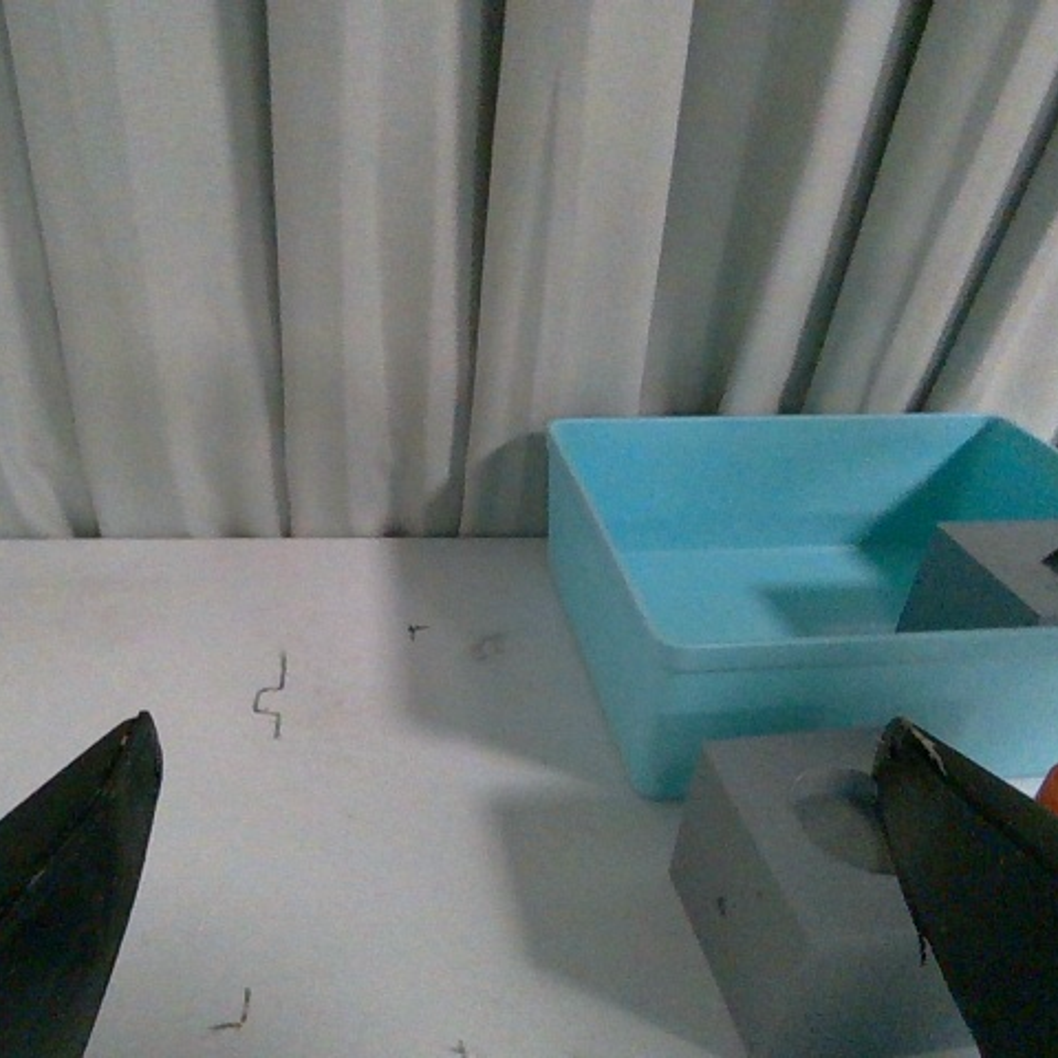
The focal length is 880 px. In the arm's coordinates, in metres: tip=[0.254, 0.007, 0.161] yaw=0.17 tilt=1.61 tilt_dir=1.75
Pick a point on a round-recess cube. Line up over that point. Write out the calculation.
Round-recess cube: at (807, 902)
Going straight down, the gripper lands: below the image
Offset right in the image ~ 0.122 m
Offset up in the image ~ 0.116 m
Image right, in the arm's axes = (cos(yaw), sin(yaw)) = (cos(0.17), sin(0.17)) = (0.986, 0.169)
Image up, in the arm's axes = (-sin(yaw), cos(yaw)) = (-0.169, 0.986)
Move = offset right * image right + offset up * image up = 0.122 * (0.986, 0.169) + 0.116 * (-0.169, 0.986) = (0.101, 0.135) m
Goal = tip + move = (0.254, 0.007) + (0.101, 0.135) = (0.355, 0.142) m
Distance to move = sqrt(0.101**2 + 0.135**2) = 0.169 m
Lined up to begin with (within 0.02 m)? 0.169 >= 0.02, so no
